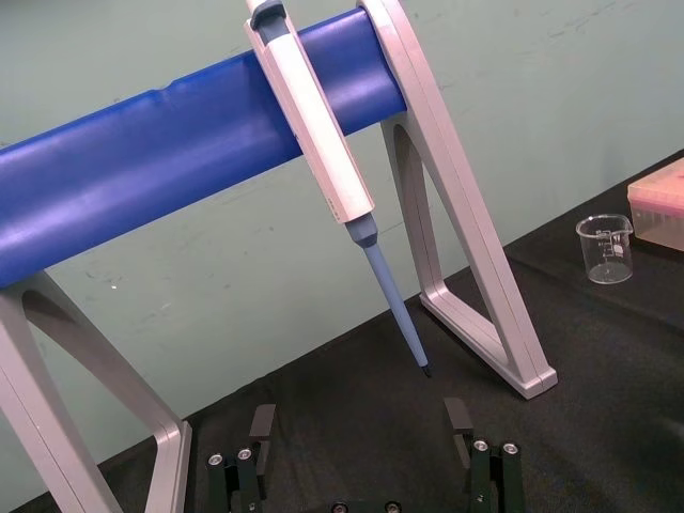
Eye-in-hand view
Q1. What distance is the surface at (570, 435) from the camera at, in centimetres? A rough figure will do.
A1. 25 cm

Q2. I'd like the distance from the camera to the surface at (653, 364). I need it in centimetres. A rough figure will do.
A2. 27 cm

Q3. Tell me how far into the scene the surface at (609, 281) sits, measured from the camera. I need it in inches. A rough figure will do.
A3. 13 in

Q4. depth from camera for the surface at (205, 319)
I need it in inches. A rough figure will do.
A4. 27 in

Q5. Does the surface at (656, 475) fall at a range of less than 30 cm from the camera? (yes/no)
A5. yes

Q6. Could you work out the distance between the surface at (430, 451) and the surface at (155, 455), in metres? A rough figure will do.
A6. 0.25 m

